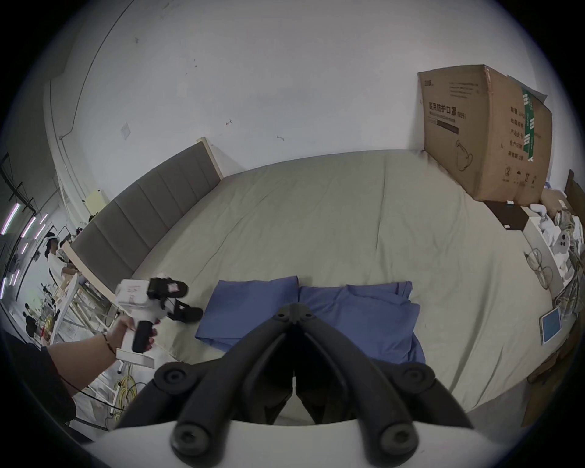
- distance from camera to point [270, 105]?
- roughly 88.8 cm
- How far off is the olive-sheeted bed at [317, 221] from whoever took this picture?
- roughly 52.6 cm
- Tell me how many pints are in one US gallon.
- 8 pints
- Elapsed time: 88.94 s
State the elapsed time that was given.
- The elapsed time is 88.94 s.
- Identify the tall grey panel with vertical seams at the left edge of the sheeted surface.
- It is a padded headboard.
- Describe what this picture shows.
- A gripper reaches towards blue fabric on a bed with a greenish-beige sheet, with a large cardboard box at the far right and a person's hand holding a white and black device on the left.
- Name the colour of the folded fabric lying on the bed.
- Dark blue
